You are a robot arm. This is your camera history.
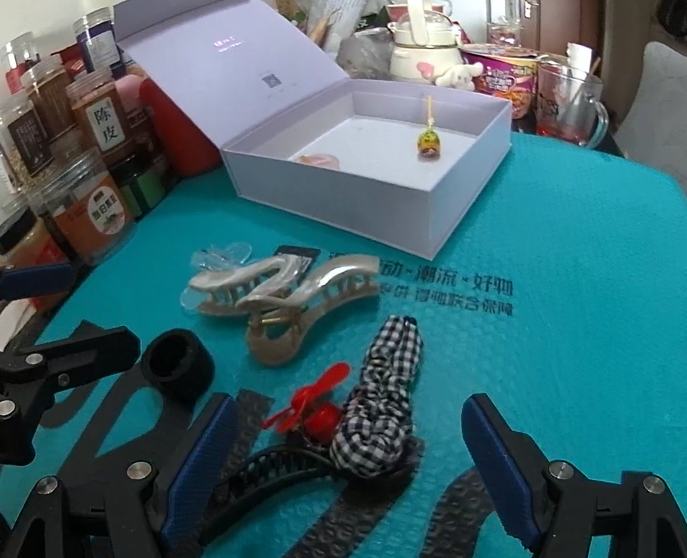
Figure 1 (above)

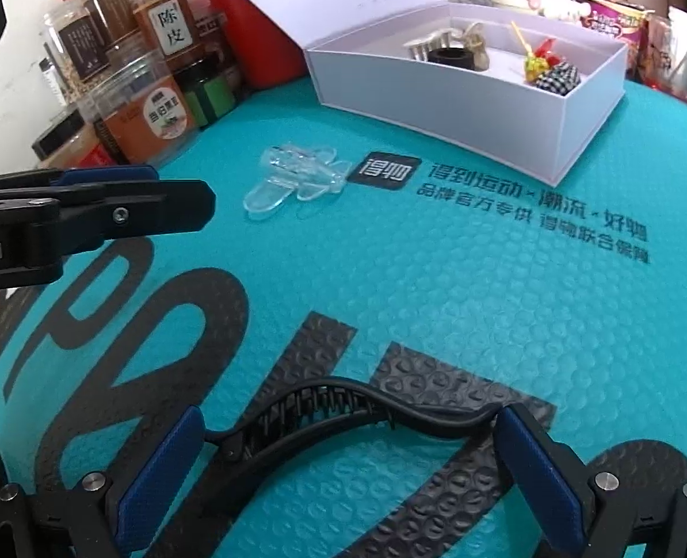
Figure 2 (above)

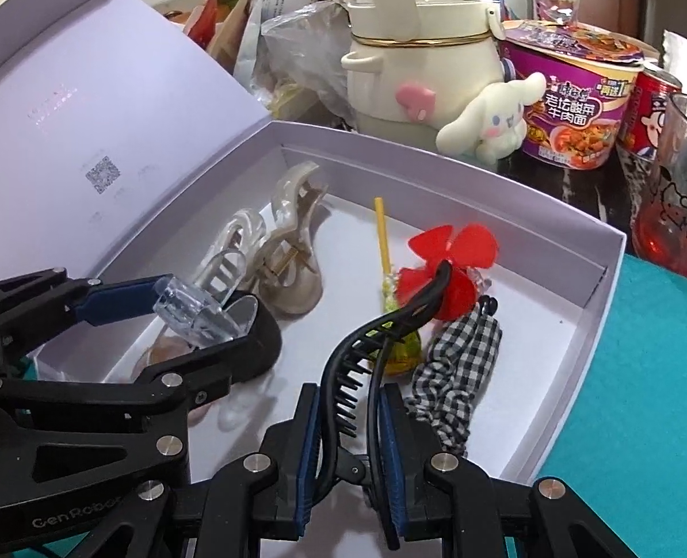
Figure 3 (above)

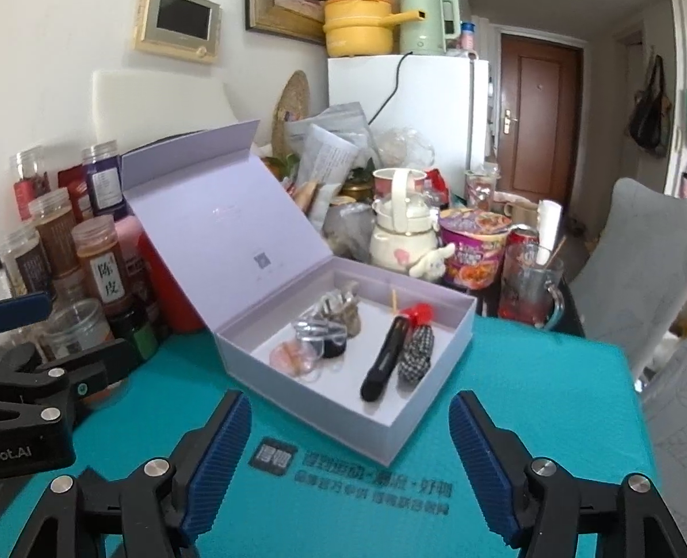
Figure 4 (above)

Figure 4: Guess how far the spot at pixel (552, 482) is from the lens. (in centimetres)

6.4 cm

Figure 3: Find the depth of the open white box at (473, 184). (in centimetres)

15.5 cm

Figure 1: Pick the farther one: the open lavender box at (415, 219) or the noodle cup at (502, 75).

The noodle cup

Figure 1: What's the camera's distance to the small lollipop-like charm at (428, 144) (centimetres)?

33.5 cm

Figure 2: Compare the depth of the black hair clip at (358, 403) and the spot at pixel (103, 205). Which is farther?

The black hair clip at (358, 403)

